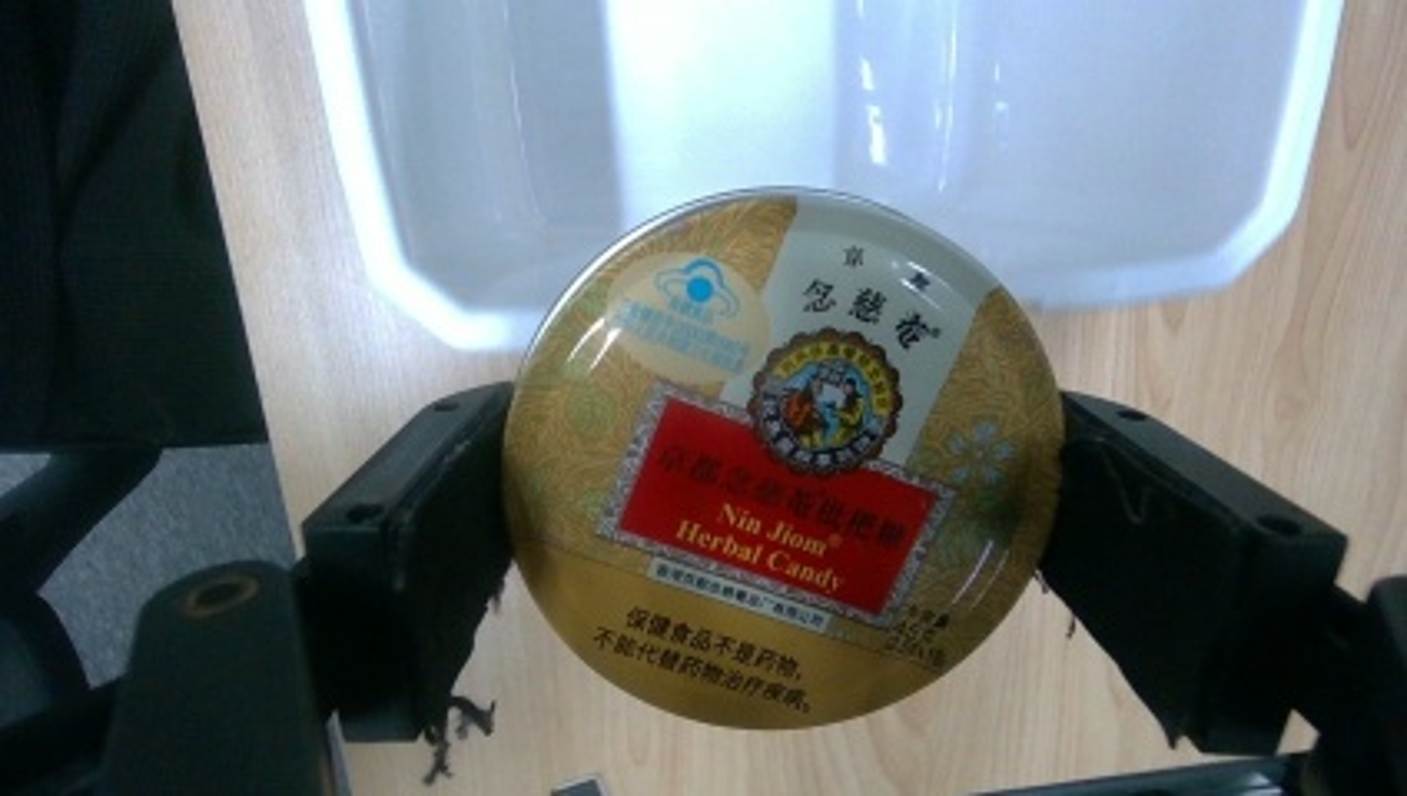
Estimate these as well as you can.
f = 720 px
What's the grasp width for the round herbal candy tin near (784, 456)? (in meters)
~0.066 meters.
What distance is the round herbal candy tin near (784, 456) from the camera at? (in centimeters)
~8.3 centimeters.
